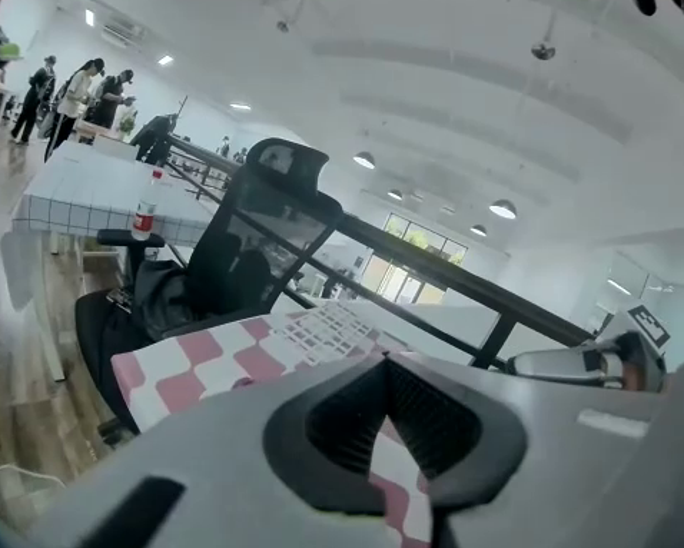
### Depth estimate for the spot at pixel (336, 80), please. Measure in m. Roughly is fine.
Around 3.61 meters.

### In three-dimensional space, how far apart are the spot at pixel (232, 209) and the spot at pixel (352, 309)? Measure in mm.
Around 631 millimeters.

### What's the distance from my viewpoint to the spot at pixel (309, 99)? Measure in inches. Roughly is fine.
Around 159 inches.

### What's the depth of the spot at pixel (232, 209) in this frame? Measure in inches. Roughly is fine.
Around 33 inches.

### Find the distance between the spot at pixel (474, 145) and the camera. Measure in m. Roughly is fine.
Around 3.39 meters.

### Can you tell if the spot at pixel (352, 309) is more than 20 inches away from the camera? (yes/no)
Yes.

